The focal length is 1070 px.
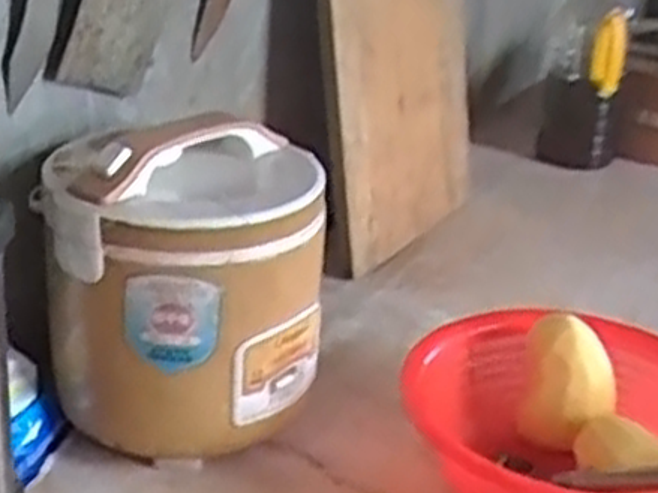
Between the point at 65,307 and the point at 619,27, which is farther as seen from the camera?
the point at 619,27

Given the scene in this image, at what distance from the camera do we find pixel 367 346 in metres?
1.014

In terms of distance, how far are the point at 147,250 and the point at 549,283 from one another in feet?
2.181

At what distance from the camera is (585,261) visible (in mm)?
1323

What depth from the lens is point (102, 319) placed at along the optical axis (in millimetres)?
770

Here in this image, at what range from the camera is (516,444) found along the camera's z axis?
2.838ft

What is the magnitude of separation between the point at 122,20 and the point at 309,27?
25.5cm

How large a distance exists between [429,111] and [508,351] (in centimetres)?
46.3

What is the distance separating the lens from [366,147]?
1.129m

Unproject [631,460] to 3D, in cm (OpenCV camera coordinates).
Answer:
(22.0, 15.5, 77.4)

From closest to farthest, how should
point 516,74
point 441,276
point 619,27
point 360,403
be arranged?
point 360,403
point 441,276
point 619,27
point 516,74

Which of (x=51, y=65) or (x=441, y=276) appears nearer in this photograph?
(x=51, y=65)

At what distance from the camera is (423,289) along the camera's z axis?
114.3 cm

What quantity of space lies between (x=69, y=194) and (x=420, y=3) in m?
0.584

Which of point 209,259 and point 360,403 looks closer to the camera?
point 209,259

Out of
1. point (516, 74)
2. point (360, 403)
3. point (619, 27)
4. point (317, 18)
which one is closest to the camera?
point (360, 403)

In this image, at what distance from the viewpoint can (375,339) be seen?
3.406 ft

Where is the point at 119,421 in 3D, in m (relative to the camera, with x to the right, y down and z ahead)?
(-0.156, 0.130, 0.802)

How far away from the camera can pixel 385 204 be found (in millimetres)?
1179

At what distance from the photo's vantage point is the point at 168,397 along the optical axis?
0.782m

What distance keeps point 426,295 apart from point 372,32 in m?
0.284

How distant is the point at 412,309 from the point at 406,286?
0.033 meters

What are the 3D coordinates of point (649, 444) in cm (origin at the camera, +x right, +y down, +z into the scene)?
(23.6, 14.5, 78.4)
